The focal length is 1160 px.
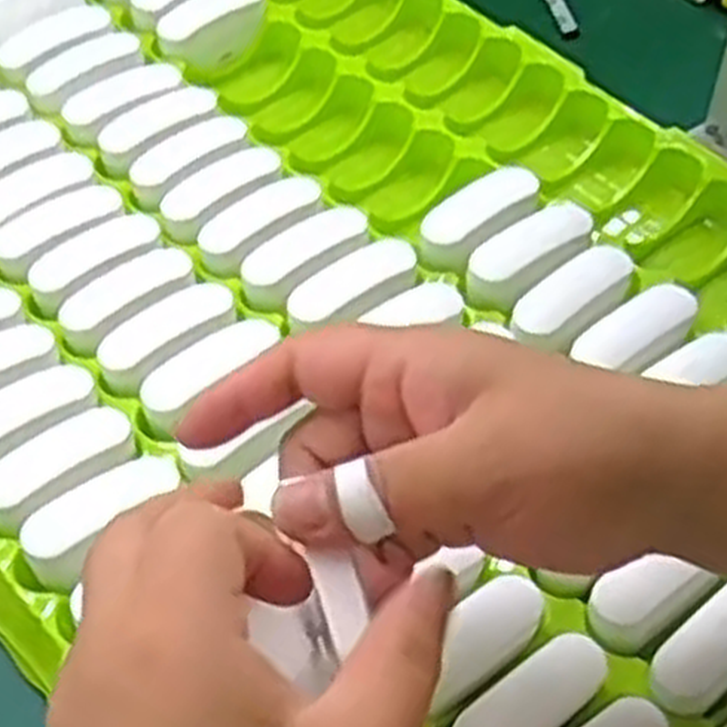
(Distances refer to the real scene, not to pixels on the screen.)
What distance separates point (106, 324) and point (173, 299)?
31 mm

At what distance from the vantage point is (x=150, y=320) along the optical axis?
0.501 m

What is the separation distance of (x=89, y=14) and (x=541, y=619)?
409 mm

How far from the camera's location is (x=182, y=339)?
50.0 centimetres

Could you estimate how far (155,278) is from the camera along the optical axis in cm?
52.0

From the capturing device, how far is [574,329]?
50.0 cm

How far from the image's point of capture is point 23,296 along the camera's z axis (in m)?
0.525

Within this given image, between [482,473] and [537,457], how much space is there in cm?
1.5

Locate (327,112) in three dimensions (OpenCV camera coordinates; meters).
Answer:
(-0.019, -0.130, 0.638)

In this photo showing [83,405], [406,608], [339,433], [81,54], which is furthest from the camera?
[81,54]

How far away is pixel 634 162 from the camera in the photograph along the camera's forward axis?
60.3 cm

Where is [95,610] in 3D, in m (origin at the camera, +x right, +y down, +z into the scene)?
(-0.067, 0.061, 0.281)

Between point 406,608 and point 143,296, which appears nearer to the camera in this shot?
point 406,608

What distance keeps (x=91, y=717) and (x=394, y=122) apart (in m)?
0.413

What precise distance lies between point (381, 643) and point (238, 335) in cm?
23.3

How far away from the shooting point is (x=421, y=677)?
0.279 metres

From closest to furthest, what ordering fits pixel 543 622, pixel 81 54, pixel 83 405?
pixel 543 622 < pixel 83 405 < pixel 81 54

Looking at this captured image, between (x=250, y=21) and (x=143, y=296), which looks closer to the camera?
(x=143, y=296)

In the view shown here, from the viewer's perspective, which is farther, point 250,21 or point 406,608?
point 250,21

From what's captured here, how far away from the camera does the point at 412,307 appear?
1.697ft

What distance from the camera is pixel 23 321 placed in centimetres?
50.7

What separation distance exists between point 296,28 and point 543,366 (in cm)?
38.7

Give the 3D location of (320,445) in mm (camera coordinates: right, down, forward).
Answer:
(-13, 25, 351)
